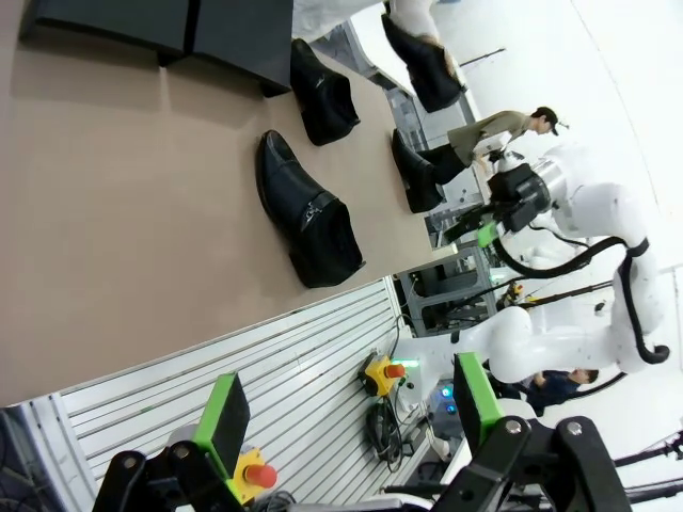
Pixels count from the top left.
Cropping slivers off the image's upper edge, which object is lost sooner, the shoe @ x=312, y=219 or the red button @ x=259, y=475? the shoe
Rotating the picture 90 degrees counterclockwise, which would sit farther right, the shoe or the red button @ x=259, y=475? the red button
